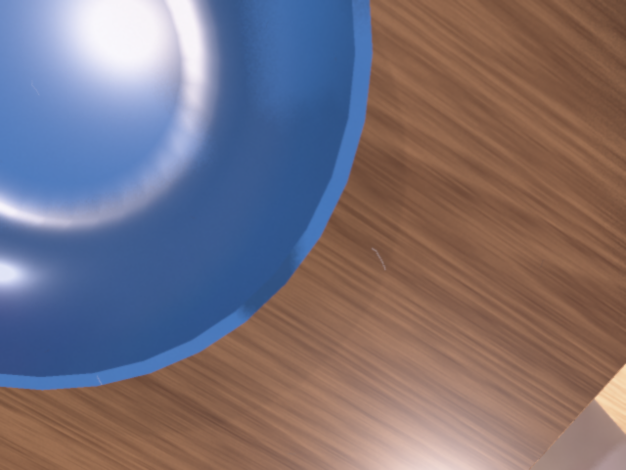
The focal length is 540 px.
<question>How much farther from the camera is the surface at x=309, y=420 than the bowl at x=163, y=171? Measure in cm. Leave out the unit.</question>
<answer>2.2</answer>
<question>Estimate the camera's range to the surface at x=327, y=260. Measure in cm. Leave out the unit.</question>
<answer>13.3</answer>
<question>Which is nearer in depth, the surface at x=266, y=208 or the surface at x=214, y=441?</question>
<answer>surface at x=266, y=208</answer>
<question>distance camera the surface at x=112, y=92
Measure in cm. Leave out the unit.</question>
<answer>11.9</answer>
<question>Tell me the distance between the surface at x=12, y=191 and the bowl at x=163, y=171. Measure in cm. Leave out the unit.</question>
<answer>3.6</answer>
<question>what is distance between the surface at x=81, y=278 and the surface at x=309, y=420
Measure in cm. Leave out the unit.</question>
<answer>6.9</answer>
